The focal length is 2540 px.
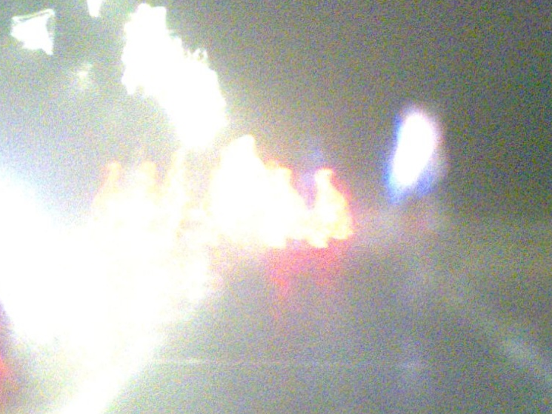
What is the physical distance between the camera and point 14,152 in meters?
8.61

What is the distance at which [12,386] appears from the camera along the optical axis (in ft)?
54.4

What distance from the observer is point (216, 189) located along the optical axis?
79722mm

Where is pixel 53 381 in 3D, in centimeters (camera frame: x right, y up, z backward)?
(-155, -121, -1773)

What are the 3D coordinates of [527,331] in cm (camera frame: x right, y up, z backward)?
(242, -118, -2431)

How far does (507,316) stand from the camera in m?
27.8

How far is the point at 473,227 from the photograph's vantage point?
64.4 metres

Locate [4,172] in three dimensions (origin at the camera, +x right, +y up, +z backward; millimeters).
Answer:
(-908, 112, -8536)

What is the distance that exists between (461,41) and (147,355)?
44695mm

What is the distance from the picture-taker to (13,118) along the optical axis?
29.6 feet

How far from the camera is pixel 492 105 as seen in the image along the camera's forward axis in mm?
64335

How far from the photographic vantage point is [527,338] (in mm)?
24113

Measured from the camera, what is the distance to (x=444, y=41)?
64498 millimetres

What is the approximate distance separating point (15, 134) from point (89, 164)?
0.35 metres
